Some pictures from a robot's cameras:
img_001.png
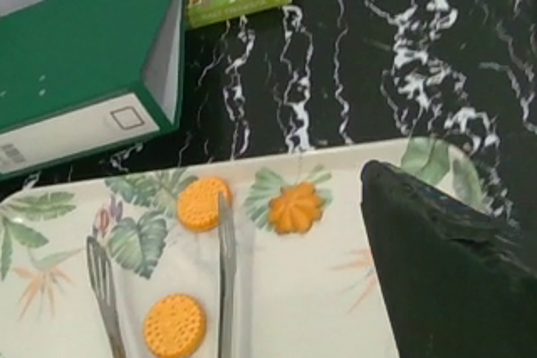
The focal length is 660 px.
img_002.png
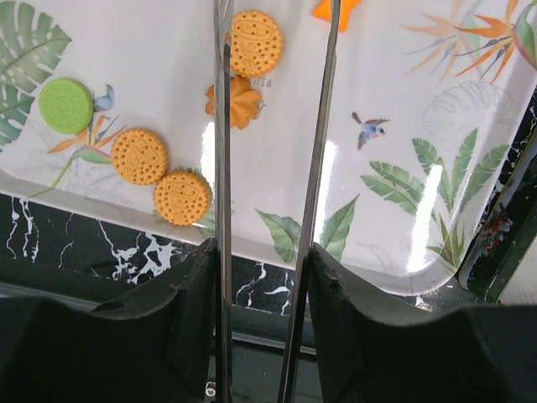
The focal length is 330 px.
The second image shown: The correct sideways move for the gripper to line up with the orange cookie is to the left.
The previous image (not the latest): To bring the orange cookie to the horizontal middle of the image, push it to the right.
